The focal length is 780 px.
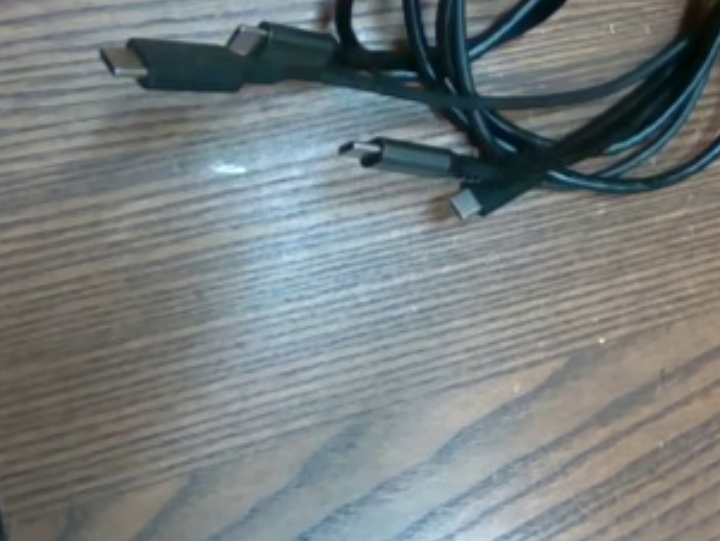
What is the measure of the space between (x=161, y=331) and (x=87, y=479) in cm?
4.5

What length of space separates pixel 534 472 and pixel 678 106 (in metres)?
0.124

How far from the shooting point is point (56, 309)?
215 mm

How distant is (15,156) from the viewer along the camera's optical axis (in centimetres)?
21.1

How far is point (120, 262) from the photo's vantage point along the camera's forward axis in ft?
0.714

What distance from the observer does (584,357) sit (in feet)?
0.816

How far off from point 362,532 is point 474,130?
0.409ft

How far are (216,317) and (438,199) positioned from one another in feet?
0.245

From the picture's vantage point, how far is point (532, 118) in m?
0.241

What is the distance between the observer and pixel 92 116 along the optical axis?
21.4 cm

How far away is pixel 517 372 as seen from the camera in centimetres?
24.4

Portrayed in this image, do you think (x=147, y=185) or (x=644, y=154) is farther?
(x=644, y=154)

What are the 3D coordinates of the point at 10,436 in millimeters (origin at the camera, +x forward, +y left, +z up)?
(214, 94, -45)

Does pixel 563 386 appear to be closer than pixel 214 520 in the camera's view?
No

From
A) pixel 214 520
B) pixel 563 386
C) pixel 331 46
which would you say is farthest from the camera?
pixel 563 386

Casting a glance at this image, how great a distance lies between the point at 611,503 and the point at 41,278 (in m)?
0.188

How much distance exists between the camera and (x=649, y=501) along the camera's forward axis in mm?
256

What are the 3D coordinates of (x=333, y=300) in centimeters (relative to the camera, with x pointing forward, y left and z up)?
(23.1, 0.8, -0.9)

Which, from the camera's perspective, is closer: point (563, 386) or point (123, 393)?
point (123, 393)

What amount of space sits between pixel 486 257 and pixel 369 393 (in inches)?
2.17

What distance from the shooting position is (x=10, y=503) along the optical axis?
0.705 ft

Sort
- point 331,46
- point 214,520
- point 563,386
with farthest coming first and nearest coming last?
point 563,386
point 214,520
point 331,46

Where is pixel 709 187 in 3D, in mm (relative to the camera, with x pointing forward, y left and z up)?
(256, -118, 28)
